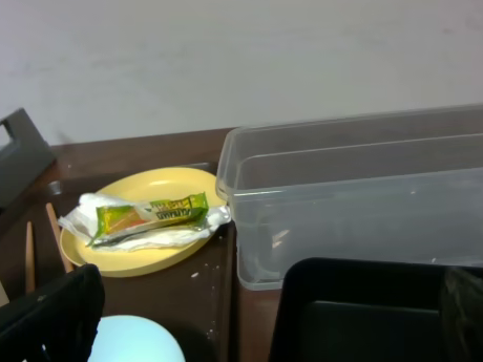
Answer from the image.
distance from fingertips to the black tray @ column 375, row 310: 21.3 cm
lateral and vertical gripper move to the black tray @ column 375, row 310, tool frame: right: 8.7 cm / down: 14.4 cm
